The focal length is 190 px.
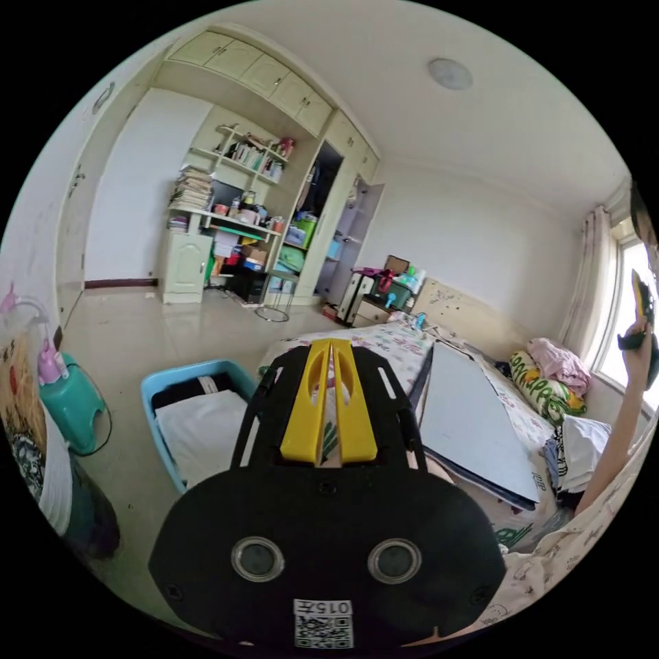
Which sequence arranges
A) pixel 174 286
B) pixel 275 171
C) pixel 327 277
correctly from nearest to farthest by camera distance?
pixel 174 286 → pixel 275 171 → pixel 327 277

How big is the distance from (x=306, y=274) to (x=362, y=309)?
1375 millimetres

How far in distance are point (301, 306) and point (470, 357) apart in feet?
11.038

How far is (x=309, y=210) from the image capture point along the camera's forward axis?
10.170 ft

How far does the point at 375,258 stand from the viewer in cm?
404.7

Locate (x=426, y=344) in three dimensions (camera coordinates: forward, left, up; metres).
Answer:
(2.072, -1.081, -0.090)

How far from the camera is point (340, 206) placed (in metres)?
3.479

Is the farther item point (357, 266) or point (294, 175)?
point (357, 266)

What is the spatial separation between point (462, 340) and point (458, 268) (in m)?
1.399

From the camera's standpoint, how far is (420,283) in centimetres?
349.7

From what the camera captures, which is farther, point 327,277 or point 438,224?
point 327,277

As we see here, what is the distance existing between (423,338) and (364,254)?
2.663 m

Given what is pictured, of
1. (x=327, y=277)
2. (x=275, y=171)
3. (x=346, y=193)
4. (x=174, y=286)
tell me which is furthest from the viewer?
(x=327, y=277)

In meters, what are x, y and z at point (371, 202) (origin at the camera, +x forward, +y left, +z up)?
(3.884, -0.925, 3.199)

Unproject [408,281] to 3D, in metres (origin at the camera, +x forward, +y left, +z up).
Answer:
(3.363, -1.420, 1.032)

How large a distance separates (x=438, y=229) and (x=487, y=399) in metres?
3.515

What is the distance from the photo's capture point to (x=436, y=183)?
9.813 ft

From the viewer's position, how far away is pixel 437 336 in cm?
285.2

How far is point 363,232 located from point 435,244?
167.7 centimetres

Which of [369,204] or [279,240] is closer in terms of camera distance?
[279,240]

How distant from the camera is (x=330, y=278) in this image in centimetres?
474.9

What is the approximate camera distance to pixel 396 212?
362.1cm

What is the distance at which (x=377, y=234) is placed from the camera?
395.4 cm
